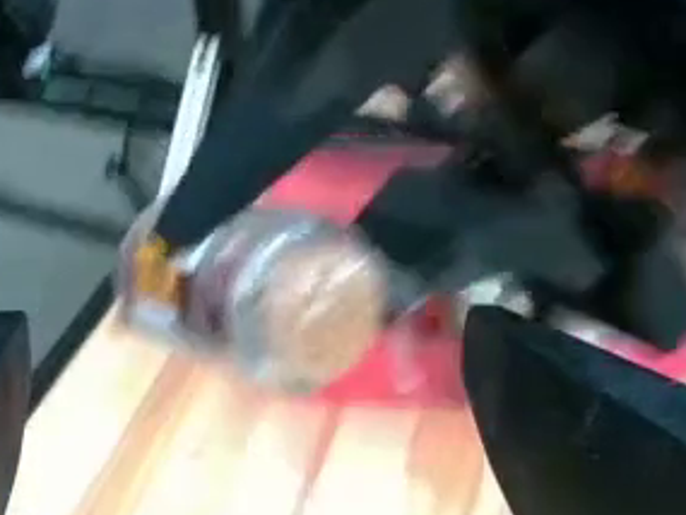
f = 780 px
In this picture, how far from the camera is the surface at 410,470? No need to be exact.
0.48 metres.
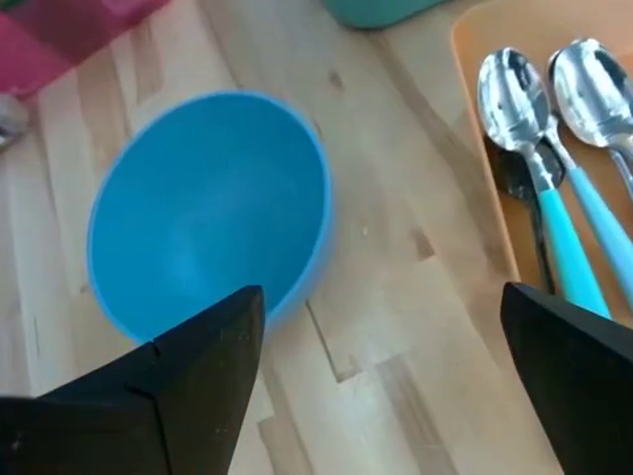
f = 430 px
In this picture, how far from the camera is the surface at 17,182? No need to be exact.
0.41 metres.
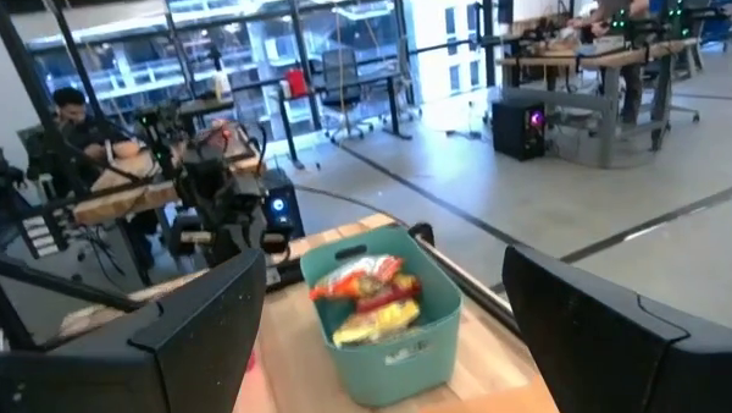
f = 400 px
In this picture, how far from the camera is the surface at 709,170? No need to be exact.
2.85 metres.
